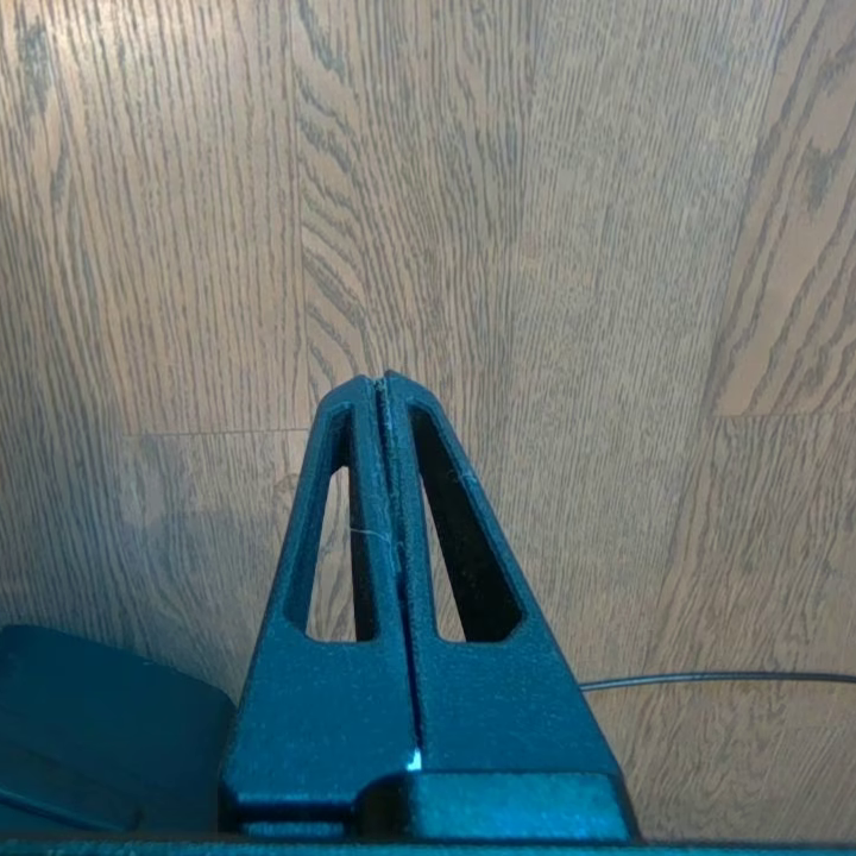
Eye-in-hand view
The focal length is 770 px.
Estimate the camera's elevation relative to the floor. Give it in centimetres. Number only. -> 44.2
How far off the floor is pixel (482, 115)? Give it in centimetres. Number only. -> 0.0
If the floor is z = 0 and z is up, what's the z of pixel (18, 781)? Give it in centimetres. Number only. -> 19.9
